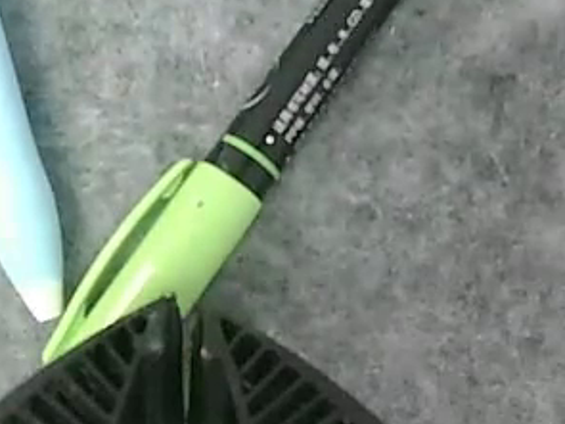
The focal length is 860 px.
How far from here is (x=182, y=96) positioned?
13.9cm

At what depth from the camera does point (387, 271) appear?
0.463 ft

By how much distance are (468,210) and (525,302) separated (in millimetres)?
18

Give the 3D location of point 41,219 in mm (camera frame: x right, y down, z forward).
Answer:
(-36, 1, 128)

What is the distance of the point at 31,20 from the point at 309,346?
0.225 ft

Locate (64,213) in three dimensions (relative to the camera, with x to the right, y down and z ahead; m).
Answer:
(-0.034, 0.000, 0.135)

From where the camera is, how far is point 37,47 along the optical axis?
0.447ft

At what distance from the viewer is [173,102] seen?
5.46 inches

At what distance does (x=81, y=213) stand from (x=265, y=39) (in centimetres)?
4.1

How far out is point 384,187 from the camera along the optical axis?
0.465 feet

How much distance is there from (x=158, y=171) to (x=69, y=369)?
0.130ft

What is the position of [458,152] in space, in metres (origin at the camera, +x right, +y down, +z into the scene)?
(0.029, -0.010, 0.144)

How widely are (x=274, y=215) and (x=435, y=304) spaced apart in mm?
30

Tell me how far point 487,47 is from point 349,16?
0.090 feet

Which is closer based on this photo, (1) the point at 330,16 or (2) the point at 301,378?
(2) the point at 301,378

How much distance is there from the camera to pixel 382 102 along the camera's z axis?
143 millimetres

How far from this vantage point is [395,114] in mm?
143

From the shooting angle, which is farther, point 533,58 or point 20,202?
point 533,58

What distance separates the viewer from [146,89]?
138 millimetres

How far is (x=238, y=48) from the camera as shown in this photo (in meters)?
0.141
